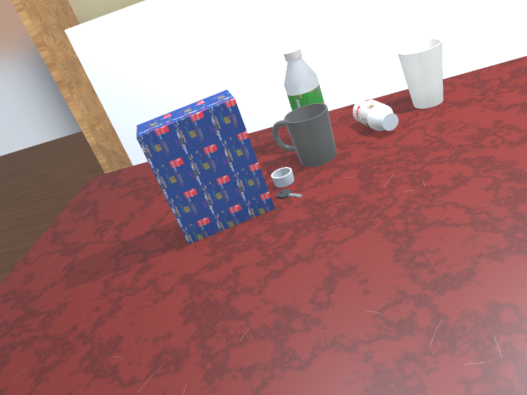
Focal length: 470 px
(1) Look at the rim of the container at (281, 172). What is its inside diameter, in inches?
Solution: 1.2
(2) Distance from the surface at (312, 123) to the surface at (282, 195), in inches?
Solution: 5.0
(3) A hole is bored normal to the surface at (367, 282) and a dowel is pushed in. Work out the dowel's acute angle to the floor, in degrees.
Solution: 90
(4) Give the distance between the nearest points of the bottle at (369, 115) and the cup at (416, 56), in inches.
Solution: 2.3
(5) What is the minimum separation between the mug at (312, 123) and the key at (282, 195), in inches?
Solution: 3.0
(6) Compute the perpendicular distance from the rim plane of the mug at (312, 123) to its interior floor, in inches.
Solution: 3.2
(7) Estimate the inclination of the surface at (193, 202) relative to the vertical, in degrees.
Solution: 0
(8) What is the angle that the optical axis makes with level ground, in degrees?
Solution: 27
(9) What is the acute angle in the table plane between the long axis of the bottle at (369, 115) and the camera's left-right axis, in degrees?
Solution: 73
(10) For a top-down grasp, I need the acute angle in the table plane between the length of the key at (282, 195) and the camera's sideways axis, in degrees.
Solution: 41
